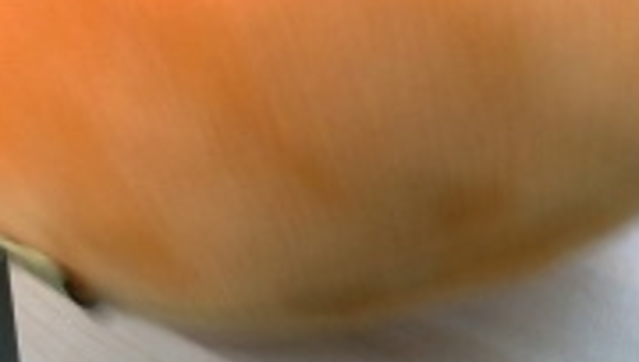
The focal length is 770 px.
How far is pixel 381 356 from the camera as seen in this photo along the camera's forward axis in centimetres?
13.4

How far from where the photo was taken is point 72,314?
13.3 cm

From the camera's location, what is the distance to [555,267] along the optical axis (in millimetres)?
141

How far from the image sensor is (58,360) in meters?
0.135

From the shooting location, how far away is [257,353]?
5.33 inches
